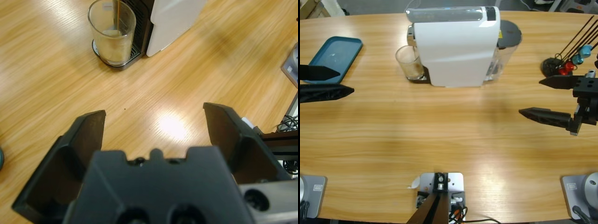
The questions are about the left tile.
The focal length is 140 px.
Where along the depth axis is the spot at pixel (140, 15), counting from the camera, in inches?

Looking through the camera, the spot at pixel (140, 15) is about 9.0 inches away.

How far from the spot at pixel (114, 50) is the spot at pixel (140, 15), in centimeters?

The spot at pixel (140, 15) and the spot at pixel (114, 50) are 7.1 centimeters apart.

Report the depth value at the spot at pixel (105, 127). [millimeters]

The distance from the camera to the spot at pixel (105, 127) is 281 millimeters.

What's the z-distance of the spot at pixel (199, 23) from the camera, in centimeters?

The spot at pixel (199, 23) lies at roughly 39.4 centimeters from the camera.

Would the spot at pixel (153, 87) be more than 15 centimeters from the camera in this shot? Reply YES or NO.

YES

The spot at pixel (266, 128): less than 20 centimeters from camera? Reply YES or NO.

NO

